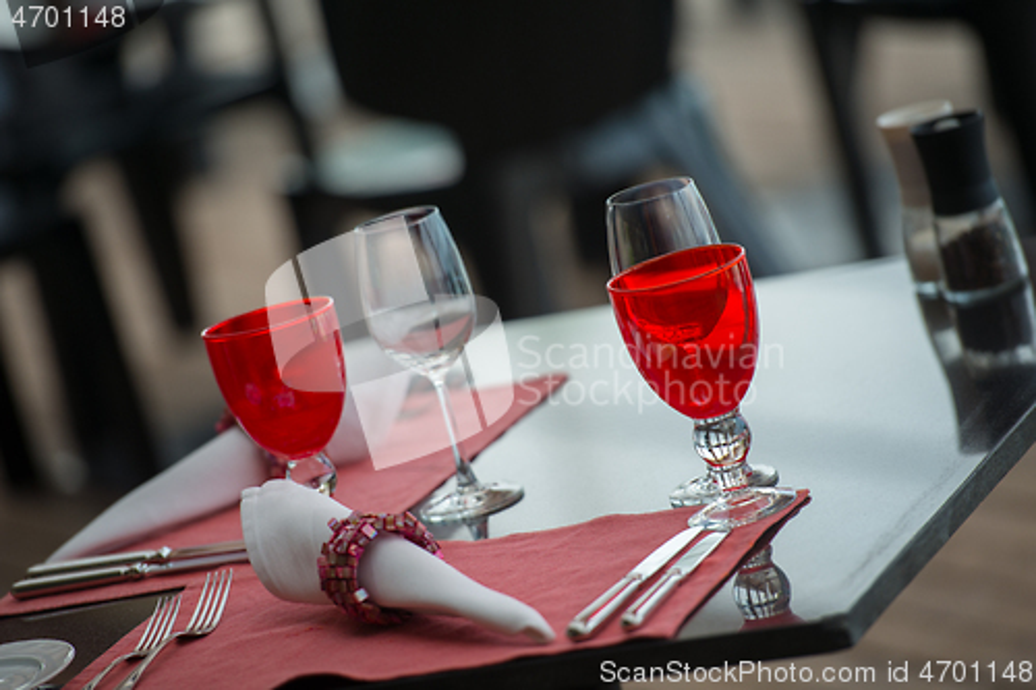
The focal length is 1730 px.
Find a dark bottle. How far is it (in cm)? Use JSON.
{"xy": [968, 212], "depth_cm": 120.3}
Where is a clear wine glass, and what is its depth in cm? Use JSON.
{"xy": [662, 237], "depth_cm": 99.8}
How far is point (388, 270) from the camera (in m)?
1.067
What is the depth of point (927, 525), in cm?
90.4
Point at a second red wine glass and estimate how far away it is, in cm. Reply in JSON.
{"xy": [701, 361], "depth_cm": 95.2}
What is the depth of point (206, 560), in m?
1.070
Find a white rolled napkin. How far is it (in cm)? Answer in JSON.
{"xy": [235, 465], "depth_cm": 117.5}
